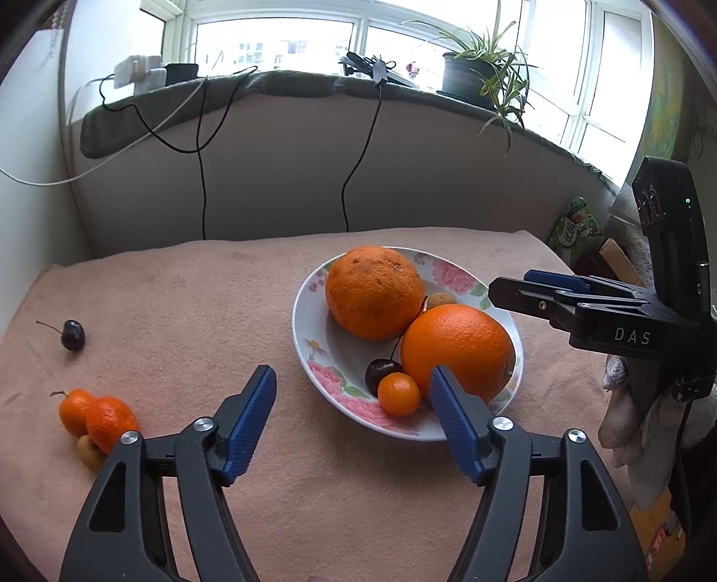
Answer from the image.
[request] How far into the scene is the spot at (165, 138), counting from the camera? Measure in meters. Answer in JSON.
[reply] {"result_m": 0.279}
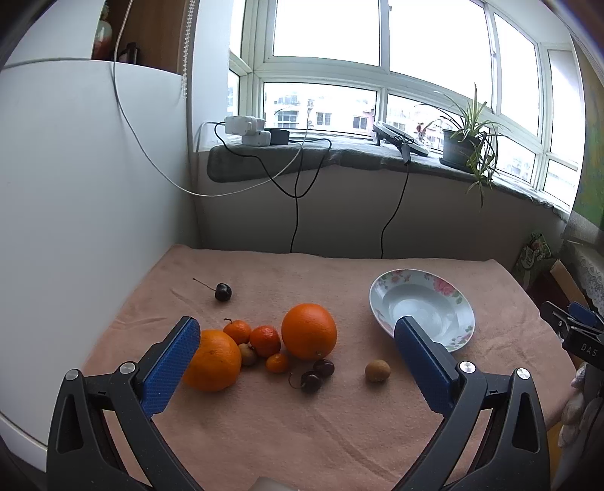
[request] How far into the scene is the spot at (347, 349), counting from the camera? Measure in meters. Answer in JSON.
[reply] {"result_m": 0.274}
